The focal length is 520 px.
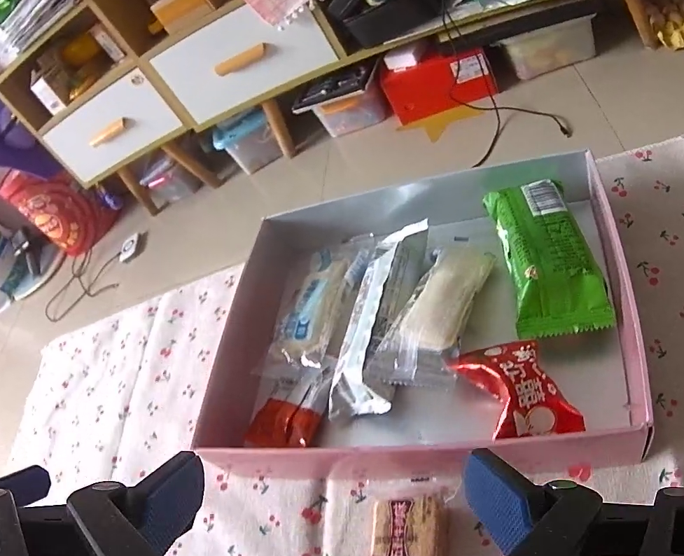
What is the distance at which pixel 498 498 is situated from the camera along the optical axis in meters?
0.103

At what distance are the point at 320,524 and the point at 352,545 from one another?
0.025 metres

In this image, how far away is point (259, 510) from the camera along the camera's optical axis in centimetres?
29.4

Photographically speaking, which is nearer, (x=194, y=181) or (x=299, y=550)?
(x=299, y=550)

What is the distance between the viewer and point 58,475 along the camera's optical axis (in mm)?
407

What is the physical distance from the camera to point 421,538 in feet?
0.745

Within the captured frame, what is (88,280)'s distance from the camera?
1367 millimetres

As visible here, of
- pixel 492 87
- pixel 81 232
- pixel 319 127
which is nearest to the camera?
pixel 492 87

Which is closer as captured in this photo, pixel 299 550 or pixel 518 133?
pixel 299 550

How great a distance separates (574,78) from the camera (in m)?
0.967

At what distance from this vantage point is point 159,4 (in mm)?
929

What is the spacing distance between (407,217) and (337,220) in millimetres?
53

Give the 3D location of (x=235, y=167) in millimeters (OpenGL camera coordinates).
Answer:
(-278, 295, -1341)

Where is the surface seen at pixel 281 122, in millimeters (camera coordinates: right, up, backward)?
(-137, 362, -1171)

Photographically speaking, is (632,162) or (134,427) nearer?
(632,162)

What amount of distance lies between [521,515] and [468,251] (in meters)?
0.251

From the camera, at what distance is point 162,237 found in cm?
130.0

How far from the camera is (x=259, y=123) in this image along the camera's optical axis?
46.01 inches

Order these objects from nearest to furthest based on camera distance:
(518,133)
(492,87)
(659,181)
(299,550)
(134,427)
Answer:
(299,550)
(659,181)
(134,427)
(518,133)
(492,87)

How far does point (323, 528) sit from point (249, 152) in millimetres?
1091

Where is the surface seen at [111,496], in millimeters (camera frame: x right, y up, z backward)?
(-44, -40, -86)

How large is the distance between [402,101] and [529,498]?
1061 mm

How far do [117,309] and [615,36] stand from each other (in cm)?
134.6
